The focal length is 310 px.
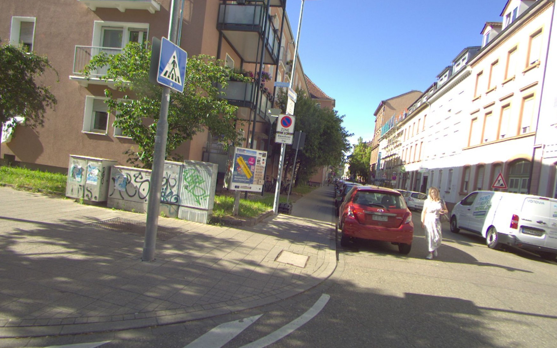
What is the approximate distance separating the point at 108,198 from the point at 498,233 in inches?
460

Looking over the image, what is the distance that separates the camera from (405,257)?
7.17 m

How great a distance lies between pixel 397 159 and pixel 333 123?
3508 cm

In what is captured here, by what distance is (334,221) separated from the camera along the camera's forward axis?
11.7 meters

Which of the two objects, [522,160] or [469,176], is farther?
[469,176]

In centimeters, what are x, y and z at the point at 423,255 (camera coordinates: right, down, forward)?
(355, 194, 766)

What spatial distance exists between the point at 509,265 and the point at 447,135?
2360 cm

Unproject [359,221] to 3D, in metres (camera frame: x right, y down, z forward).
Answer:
(1.93, 1.07, 7.41)

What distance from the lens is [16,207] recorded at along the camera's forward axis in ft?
21.7

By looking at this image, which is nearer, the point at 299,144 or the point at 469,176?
the point at 299,144

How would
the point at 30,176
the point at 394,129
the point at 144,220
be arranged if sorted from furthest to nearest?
1. the point at 394,129
2. the point at 30,176
3. the point at 144,220

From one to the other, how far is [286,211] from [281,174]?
20.7 meters

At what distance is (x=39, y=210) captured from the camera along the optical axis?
21.9 feet

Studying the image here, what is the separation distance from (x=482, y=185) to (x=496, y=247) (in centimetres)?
1292

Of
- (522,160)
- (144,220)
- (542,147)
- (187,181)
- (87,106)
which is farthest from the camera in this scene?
(522,160)

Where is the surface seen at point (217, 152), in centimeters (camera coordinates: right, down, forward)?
(-244, -81, 1252)

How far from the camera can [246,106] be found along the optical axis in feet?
39.8

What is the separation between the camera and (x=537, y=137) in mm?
15475

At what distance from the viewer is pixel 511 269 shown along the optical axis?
7369 mm

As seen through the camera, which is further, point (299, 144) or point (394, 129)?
point (394, 129)

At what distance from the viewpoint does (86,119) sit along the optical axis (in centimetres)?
1225

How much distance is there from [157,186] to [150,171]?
1818 millimetres

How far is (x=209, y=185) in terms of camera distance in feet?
24.2
